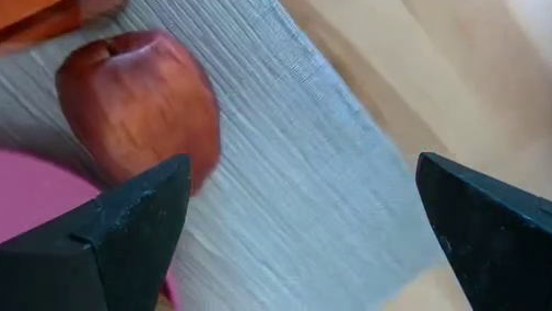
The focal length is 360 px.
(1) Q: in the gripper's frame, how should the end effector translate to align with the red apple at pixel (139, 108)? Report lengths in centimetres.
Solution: 6.3 left / 1.0 up
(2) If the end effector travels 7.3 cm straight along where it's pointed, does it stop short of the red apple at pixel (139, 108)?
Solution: no
